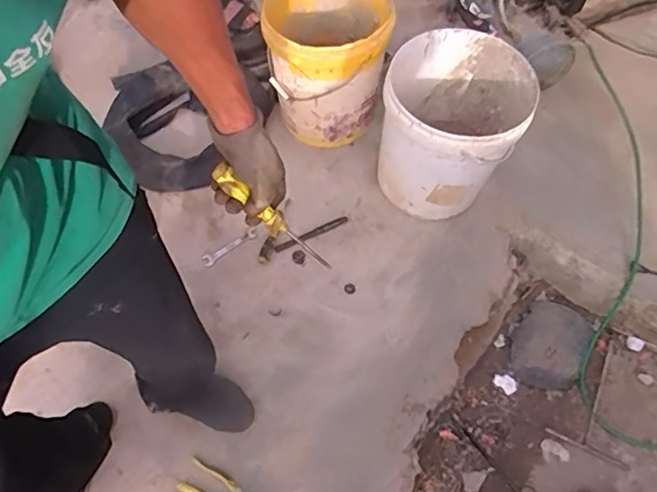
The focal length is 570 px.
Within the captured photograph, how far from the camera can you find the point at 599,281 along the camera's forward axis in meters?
1.467

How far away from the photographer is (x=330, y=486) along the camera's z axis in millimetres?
1166

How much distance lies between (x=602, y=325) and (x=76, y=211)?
1361 millimetres

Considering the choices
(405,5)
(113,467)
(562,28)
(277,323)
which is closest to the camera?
(113,467)

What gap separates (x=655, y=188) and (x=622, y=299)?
1.030 ft

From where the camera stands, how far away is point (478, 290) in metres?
1.376

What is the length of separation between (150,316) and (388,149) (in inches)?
31.46

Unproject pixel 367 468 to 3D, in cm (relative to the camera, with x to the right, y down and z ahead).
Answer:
(7.9, 45.4, 118.6)

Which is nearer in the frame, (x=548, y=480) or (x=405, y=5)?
(x=548, y=480)

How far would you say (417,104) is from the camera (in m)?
1.468

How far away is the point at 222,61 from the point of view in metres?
0.552

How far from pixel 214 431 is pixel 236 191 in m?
0.682

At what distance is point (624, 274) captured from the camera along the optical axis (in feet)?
4.774

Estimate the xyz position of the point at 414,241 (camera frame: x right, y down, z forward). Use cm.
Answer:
(20.7, -1.2, 139.0)

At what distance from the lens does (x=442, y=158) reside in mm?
1191

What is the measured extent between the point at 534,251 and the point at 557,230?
3.06 inches

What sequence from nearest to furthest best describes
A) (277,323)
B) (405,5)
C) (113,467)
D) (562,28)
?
1. (113,467)
2. (277,323)
3. (562,28)
4. (405,5)

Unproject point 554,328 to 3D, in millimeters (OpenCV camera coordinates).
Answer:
(579, 211, 1513)

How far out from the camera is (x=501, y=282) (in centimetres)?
145.1

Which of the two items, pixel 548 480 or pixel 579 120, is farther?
pixel 579 120

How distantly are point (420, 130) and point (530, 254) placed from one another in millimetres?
558

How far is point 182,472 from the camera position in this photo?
3.763 feet

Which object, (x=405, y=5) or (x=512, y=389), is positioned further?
(x=405, y=5)
